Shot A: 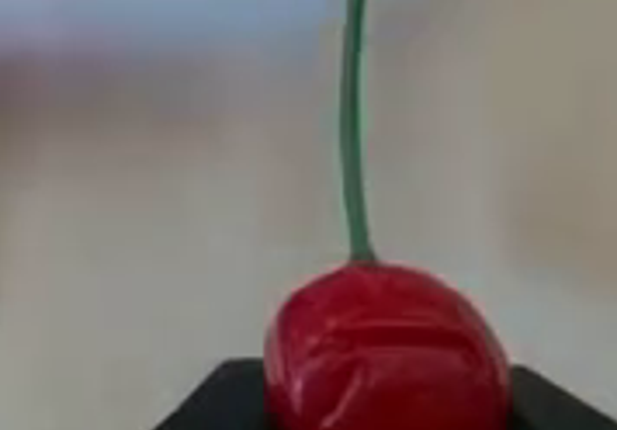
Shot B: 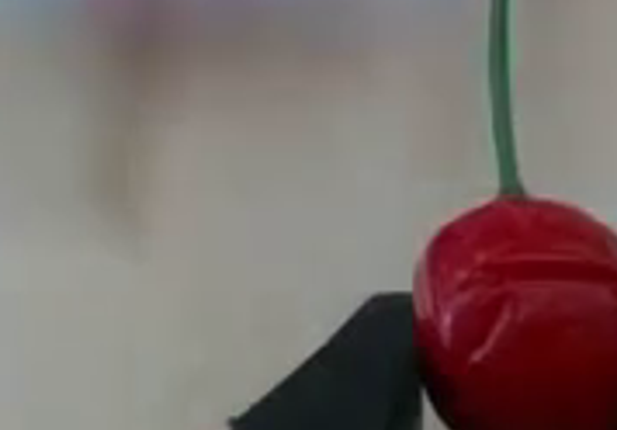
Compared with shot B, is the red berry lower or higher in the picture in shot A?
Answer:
lower
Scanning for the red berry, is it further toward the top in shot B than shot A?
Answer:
yes
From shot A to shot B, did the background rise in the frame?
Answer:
yes
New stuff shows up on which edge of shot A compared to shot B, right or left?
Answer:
right
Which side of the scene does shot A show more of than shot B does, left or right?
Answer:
right
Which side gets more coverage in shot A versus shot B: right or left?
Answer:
right
